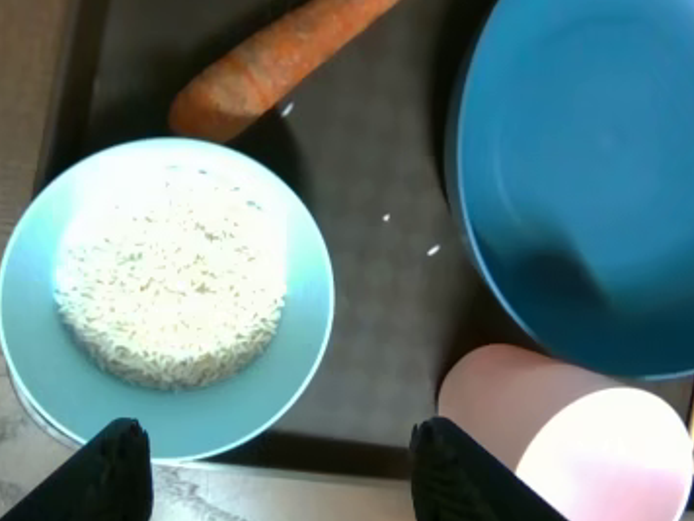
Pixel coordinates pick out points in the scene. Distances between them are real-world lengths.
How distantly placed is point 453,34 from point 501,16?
0.089 ft

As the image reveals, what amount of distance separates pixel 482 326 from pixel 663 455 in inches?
3.62

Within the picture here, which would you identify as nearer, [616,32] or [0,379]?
[0,379]

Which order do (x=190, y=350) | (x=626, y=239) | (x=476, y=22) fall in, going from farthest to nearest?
(x=626, y=239), (x=476, y=22), (x=190, y=350)

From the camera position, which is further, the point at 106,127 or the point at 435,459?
the point at 106,127

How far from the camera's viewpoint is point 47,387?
22.3 cm

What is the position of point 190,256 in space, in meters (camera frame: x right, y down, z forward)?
(-0.064, -0.002, 0.253)

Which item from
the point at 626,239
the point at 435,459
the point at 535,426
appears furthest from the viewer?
the point at 626,239

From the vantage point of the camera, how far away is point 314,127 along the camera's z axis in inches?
10.72

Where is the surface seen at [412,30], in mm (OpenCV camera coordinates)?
(28, -101, 277)

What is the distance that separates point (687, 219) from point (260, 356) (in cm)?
22.1

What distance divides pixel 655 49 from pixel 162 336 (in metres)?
0.262

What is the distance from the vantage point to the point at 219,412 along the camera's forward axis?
0.254 meters

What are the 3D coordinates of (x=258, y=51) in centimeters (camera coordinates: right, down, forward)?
(-3.4, -8.0, 23.5)

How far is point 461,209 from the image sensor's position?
0.812ft

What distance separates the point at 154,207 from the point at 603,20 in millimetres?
221

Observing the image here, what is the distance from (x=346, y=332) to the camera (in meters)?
0.295

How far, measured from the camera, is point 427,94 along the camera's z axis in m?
0.285

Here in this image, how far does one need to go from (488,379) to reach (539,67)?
14.2cm

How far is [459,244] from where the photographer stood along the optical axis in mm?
304

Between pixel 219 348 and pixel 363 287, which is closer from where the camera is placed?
pixel 219 348

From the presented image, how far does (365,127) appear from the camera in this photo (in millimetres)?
279

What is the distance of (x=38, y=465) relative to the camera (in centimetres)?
26.8
